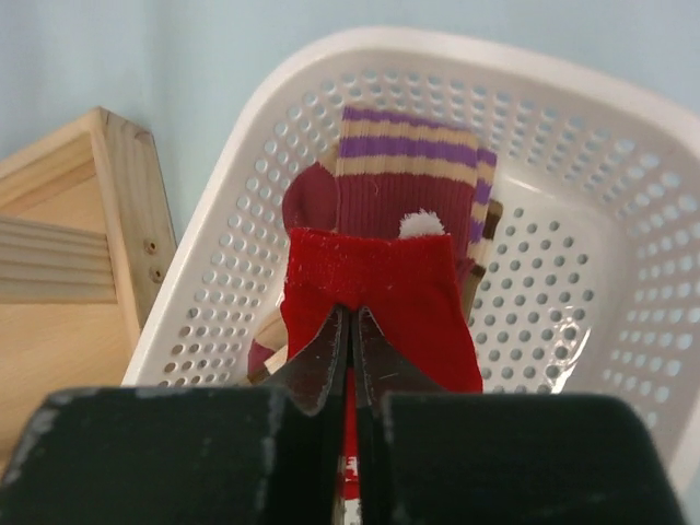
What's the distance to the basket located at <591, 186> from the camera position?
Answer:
22.4cm
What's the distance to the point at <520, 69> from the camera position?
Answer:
18.0cm
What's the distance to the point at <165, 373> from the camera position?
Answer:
24.7cm
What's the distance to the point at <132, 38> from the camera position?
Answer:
37.4cm
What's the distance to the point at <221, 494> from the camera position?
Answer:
3.0cm
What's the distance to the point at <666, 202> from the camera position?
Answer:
18.3cm
